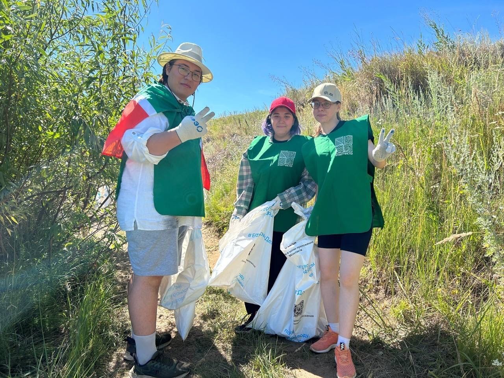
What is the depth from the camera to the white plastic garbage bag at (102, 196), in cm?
313.3
